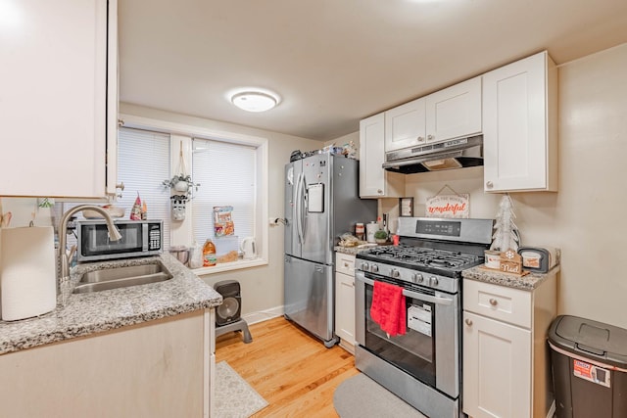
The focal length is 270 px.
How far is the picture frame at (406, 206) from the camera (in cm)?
265.0
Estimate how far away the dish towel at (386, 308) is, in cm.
190.2
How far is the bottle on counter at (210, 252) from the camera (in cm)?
293.0
